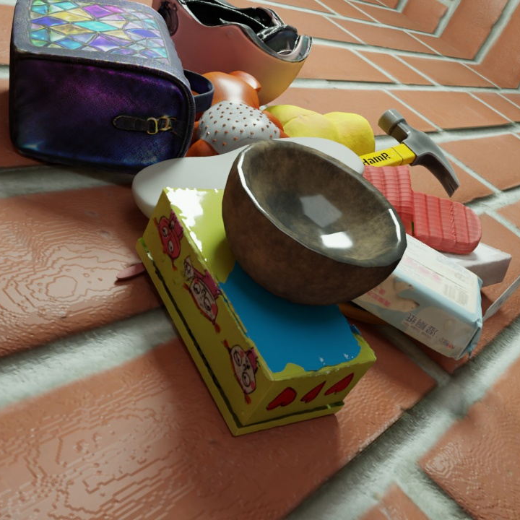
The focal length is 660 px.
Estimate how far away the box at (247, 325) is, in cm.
58.8
